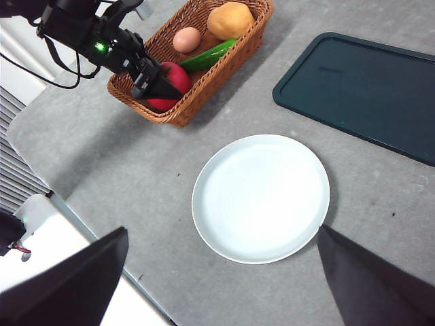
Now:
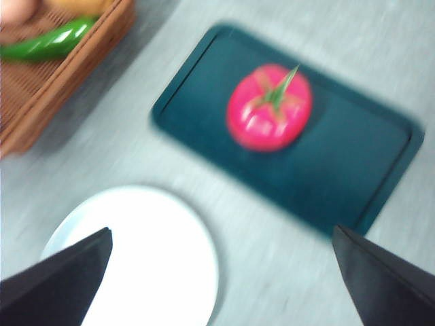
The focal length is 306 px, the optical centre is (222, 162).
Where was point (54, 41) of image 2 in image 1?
[212, 54]
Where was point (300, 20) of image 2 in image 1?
[384, 25]
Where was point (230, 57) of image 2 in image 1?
[331, 53]
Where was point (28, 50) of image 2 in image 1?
[197, 60]
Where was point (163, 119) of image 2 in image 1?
[282, 95]
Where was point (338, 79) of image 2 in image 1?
[419, 55]
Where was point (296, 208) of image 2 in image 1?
[394, 141]
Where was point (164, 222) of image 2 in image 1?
[284, 158]
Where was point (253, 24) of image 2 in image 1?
[347, 32]
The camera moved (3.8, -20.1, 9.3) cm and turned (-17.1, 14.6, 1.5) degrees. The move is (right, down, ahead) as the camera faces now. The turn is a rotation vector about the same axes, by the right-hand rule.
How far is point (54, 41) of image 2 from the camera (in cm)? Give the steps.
Same point in image 1: (212, 54)
Lens distortion: small
With the camera's turn undone = (212, 54) rotated by (17.1, -14.6, -1.5) degrees = (117, -73)
Parallax in y = -73 − 41 = -114 px
Pixels from centre = -73 − 162 = -235 px
Depth = (focal length × move down − pixels from centre × move ahead) ÷ parallax = (306 × (-20.1) − (-235) × 9.3) ÷ (-114) = (-6150.6 − (-2185.5)) ÷ (-114) = -3965.1 ÷ (-114) = 34.8 cm
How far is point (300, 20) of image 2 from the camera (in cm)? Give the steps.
Same point in image 1: (384, 25)
Lens distortion: small
With the camera's turn undone = (384, 25) rotated by (17.1, -14.6, -1.5) degrees = (310, -87)
Parallax in y = -87 − 20 = -107 px
Pixels from centre = -87 − 162 = -249 px
Depth = (focal length × move down − pixels from centre × move ahead) ÷ parallax = (306 × (-20.1) − (-249) × 9.3) ÷ (-107) = (-6150.6 − (-2315.7)) ÷ (-107) = -3834.9 ÷ (-107) = 35.8 cm
